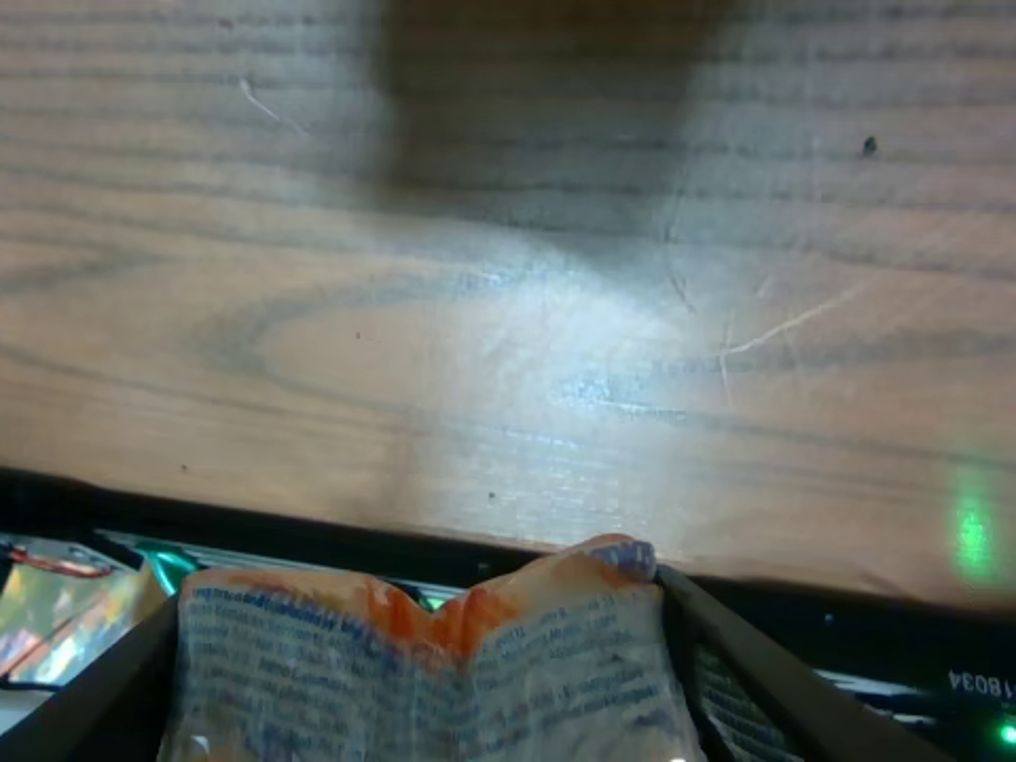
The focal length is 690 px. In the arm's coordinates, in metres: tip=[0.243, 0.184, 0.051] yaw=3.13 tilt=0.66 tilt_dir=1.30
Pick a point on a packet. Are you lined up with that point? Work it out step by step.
Packet: at (426, 661)
Going straight down, the gripper lands at: (478, 270)
Offset right in the image ≈ 0.003 m
Offset up in the image ≈ 0.012 m, after correcting for the viewing angle (in raw pixels, the point is below the landing spot)
Image right, in the arm's axes = (cos(yaw), sin(yaw)) = (cos(3.13), sin(3.13)) = (-1.000, 0.012)
Image up, in the arm's axes = (-sin(yaw), cos(yaw)) = (-0.012, -1.000)
Move = offset right × image right + offset up × image up = 0.003 × (-1.000, 0.012) + 0.012 × (-0.012, -1.000) = (-0.003, -0.012) m
New position = tip + move = (0.243, 0.184) + (-0.003, -0.012) = (0.240, 0.172) m
Length of the move = √((-0.003)² + (-0.012)²) = 0.012 m
Lined up (within 0.02 m)? 0.012 < 0.02, so yes
